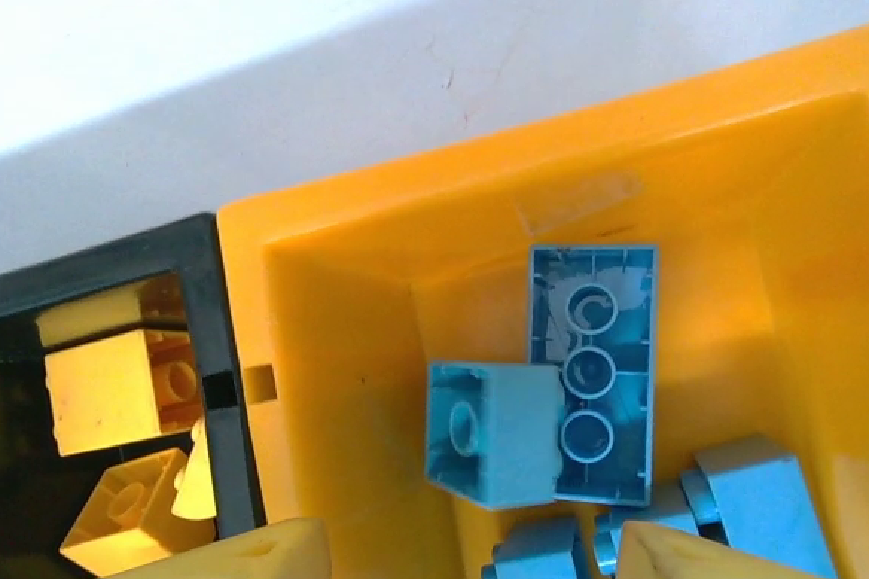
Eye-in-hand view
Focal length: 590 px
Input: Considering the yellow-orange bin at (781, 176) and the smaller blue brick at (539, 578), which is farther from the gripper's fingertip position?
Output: the yellow-orange bin
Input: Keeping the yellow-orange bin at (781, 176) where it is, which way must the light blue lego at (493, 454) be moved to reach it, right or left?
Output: right
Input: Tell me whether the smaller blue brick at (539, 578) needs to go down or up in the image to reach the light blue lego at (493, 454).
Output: up
